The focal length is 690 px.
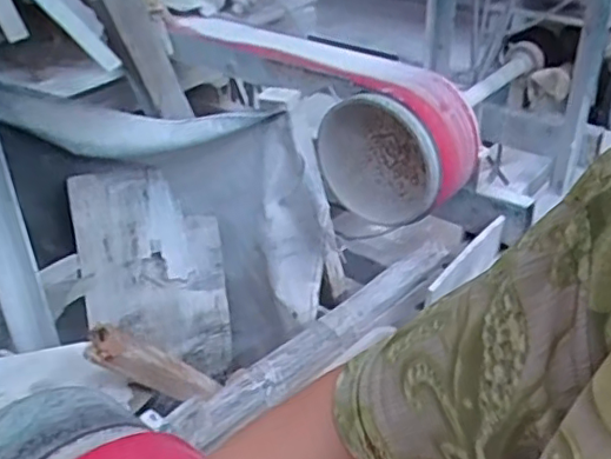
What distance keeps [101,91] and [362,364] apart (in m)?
1.192

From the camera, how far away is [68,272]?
1128mm

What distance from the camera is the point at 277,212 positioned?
1.405 m

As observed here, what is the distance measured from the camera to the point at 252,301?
1.566m

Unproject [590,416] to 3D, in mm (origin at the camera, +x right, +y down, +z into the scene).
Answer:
(87, 57, 211)

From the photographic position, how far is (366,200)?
1.442 m

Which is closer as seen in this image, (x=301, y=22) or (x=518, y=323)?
(x=518, y=323)

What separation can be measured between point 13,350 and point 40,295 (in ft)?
0.347

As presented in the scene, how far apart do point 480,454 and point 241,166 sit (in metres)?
1.120

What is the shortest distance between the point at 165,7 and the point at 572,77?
96.5 centimetres

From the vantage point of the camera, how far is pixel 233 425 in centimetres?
120.4

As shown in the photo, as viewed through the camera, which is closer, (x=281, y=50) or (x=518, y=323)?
(x=518, y=323)

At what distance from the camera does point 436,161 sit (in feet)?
4.295

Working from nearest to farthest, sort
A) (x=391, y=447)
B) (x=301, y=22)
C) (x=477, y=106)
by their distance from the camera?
(x=391, y=447)
(x=477, y=106)
(x=301, y=22)

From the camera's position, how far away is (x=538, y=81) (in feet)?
5.570

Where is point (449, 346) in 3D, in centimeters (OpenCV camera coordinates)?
(5.9, 4.8, 28.2)

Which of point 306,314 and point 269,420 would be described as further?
point 306,314

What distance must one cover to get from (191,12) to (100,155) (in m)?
0.447

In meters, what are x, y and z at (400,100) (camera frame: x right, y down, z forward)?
(0.181, -0.244, 1.305)

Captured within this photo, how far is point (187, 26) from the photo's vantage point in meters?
1.483

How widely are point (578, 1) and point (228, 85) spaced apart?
3.084 feet

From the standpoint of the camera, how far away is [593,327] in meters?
0.228

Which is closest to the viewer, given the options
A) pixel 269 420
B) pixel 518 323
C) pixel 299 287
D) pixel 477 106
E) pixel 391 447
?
pixel 518 323
